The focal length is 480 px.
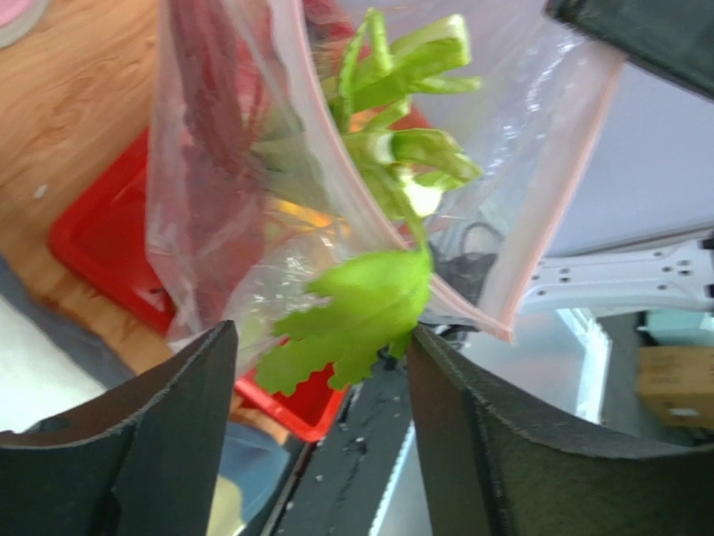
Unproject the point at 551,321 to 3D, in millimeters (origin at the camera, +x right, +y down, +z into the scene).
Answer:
(369, 103, 946)

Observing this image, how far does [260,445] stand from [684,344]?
3.64m

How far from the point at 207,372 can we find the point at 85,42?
46.7cm

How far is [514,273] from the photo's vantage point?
16.9cm

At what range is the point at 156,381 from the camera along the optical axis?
3.62 inches

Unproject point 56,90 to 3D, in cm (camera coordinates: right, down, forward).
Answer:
(-27.1, -16.0, 41.4)

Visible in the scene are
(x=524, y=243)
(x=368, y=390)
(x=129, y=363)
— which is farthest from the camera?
(x=368, y=390)

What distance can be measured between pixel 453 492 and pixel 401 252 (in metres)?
0.06

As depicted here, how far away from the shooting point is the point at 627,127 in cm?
70.6

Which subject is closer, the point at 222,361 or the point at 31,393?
the point at 222,361

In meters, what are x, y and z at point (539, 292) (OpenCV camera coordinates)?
(0.198, 0.027, 0.541)

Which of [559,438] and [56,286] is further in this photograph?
[56,286]

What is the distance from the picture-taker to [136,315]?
1.162 feet

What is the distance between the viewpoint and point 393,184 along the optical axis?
0.492 ft

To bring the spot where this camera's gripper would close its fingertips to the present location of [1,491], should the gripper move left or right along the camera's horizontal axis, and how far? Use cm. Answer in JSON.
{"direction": "left", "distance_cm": 2.2}

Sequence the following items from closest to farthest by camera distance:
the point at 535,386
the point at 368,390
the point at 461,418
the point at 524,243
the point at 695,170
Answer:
the point at 461,418
the point at 524,243
the point at 368,390
the point at 695,170
the point at 535,386

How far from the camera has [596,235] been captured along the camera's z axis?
87.0cm

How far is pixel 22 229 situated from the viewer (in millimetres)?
377

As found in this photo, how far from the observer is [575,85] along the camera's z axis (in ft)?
0.52

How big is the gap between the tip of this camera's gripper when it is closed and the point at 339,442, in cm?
44.4

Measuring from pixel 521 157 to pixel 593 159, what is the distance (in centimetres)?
67.8

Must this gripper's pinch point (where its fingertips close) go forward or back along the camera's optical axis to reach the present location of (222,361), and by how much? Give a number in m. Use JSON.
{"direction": "back", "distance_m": 0.026}

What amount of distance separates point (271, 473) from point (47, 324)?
24.8 cm

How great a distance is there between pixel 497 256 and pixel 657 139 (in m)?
0.67

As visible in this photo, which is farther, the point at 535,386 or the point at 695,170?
the point at 535,386

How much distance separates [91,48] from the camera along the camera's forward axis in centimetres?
44.3

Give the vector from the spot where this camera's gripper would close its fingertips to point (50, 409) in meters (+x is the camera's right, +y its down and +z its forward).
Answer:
(-0.160, 0.059, 0.108)
